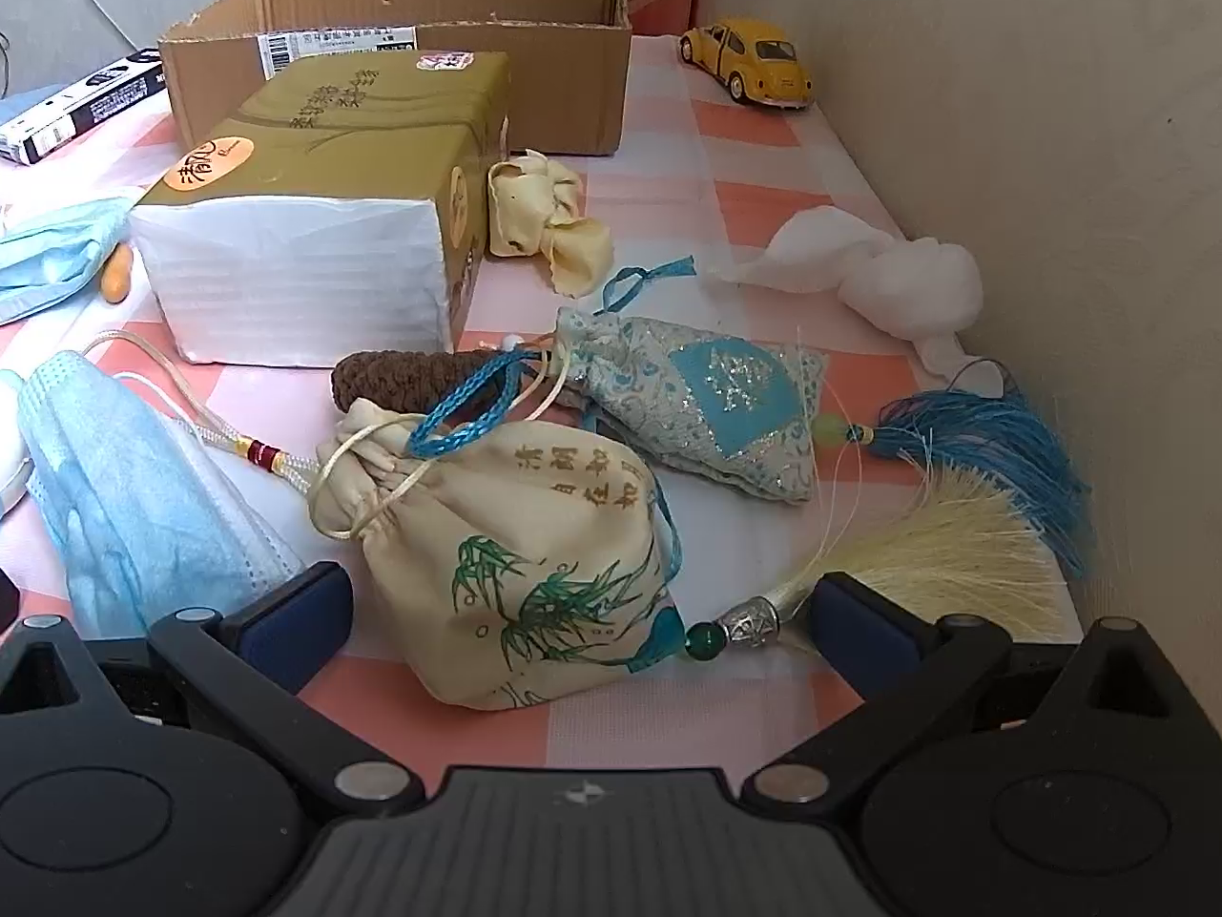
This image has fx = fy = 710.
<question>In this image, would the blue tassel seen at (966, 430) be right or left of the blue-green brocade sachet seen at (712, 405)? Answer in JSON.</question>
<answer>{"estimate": "right"}</answer>
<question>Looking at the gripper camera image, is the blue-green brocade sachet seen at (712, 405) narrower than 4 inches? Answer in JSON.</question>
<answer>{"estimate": true}</answer>
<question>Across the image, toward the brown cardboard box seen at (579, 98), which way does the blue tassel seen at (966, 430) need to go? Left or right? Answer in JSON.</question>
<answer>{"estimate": "left"}</answer>
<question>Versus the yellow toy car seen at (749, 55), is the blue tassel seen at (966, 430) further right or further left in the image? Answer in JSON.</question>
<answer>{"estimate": "right"}</answer>
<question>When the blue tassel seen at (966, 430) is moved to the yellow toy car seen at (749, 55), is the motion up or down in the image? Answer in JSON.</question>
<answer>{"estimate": "up"}</answer>
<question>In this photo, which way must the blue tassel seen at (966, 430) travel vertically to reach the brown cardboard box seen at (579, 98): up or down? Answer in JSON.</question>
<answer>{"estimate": "up"}</answer>
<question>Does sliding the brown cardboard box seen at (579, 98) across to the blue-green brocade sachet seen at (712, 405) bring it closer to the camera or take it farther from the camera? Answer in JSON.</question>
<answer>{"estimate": "closer"}</answer>
